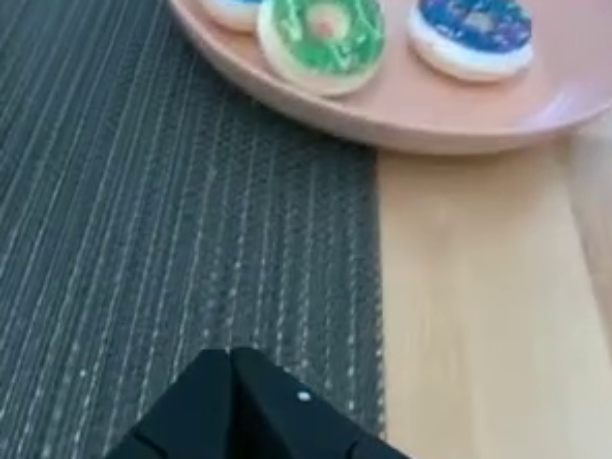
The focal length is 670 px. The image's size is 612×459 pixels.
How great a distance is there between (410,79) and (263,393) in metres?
0.200

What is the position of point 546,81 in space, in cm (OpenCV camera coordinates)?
(8.8, -5.5, 27.6)

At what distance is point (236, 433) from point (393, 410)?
95 mm

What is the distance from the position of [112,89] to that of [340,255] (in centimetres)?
10.2

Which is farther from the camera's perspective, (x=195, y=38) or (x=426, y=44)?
(x=426, y=44)

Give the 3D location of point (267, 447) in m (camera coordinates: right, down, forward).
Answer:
(-0.004, 0.025, 0.076)

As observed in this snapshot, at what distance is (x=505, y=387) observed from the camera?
18.5cm

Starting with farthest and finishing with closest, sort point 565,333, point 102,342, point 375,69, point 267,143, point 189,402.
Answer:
point 375,69
point 267,143
point 565,333
point 102,342
point 189,402

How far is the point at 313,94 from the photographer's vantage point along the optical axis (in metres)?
0.244

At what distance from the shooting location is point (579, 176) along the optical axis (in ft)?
0.832

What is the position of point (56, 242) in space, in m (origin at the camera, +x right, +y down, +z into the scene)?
(-0.071, 0.004, 0.184)

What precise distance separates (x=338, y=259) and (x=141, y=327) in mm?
62

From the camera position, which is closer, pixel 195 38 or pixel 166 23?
pixel 195 38

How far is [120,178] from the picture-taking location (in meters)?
0.206

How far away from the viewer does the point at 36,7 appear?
0.853 ft

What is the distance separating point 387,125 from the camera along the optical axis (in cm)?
21.9

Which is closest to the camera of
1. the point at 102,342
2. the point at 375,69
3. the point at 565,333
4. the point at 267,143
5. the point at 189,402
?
the point at 189,402

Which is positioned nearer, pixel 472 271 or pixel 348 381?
pixel 348 381

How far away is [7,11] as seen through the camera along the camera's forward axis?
25.5 centimetres

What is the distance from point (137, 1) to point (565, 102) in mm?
169

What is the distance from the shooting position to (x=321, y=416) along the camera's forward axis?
0.263 feet

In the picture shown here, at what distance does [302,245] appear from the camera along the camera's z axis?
0.202 m

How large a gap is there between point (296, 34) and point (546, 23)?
0.387 feet
